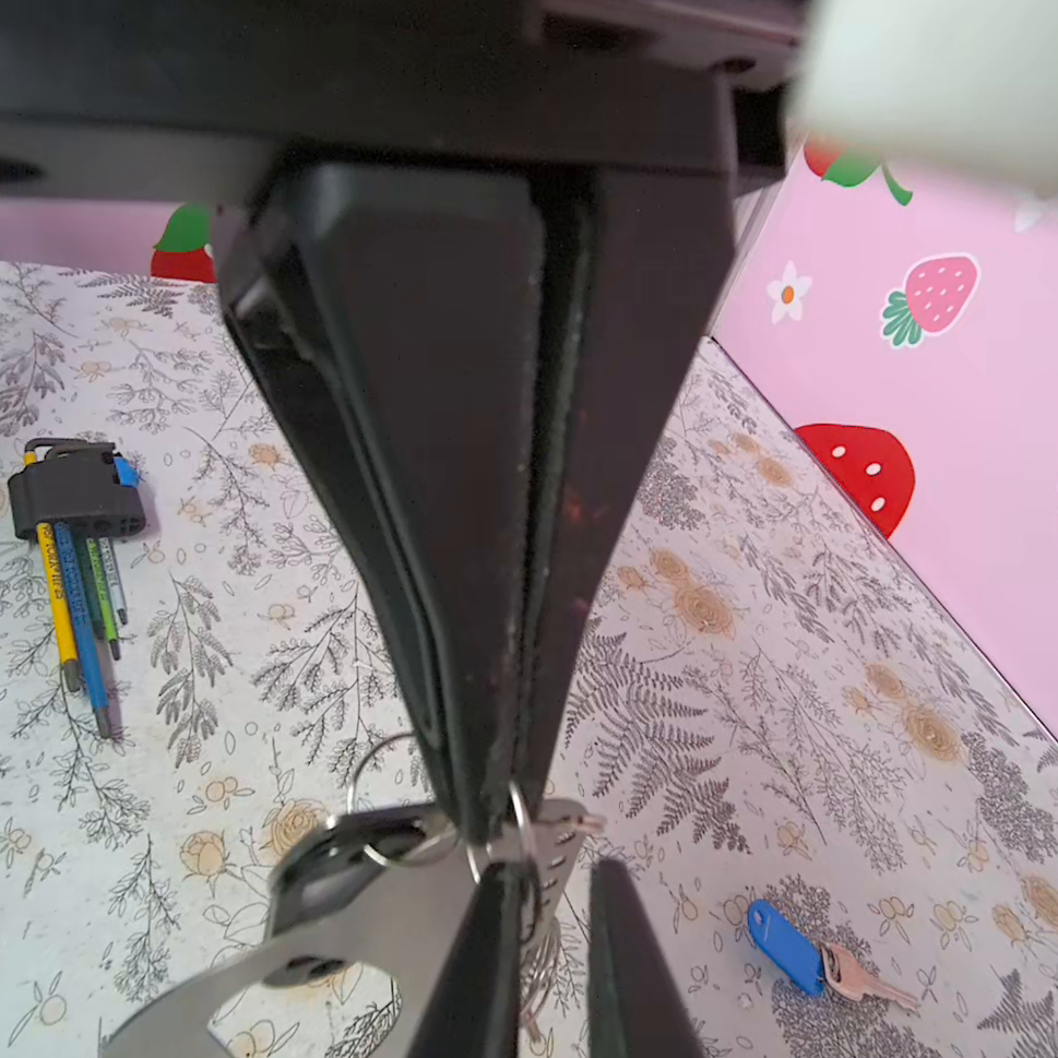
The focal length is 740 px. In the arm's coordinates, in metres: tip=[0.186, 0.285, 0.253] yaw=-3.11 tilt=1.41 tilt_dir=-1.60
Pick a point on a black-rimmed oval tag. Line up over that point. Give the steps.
Black-rimmed oval tag: at (330, 878)
Where the gripper would land: (546, 905)
Offset right in the picture ~ -0.027 m
Offset up in the picture ~ 0.006 m
Picture right, in the arm's axes = (cos(yaw), sin(yaw)) = (cos(-3.11), sin(-3.11)) = (-1.000, -0.032)
Picture up, in the arm's axes = (-sin(yaw), cos(yaw)) = (0.032, -1.000)
Move = offset right * picture right + offset up * picture up = -0.027 * (-1.000, -0.032) + 0.006 * (0.032, -1.000) = (0.027, -0.005) m
Goal = tip + move = (0.186, 0.285) + (0.027, -0.005) = (0.213, 0.280) m
Length of the move = sqrt(0.027**2 + (-0.005)**2) = 0.027 m
Already lined up (within 0.02 m)? 0.027 >= 0.02, so no
